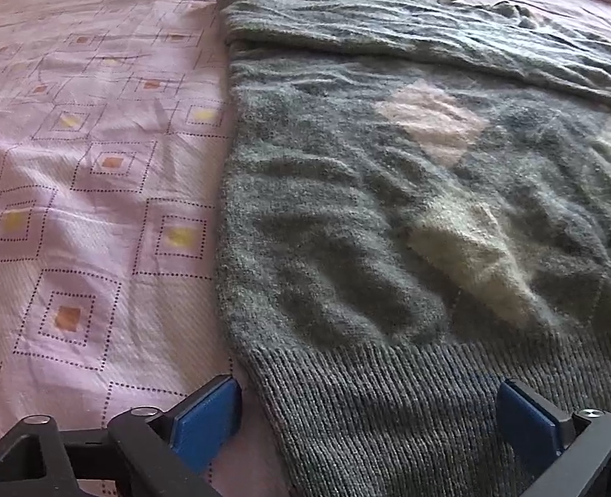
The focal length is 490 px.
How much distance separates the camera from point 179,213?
200 mm.

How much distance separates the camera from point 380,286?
177 mm.

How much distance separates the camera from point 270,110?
238 mm.

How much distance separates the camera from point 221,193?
205 mm.

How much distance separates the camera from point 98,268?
178 mm.

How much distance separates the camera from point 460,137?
249 mm.

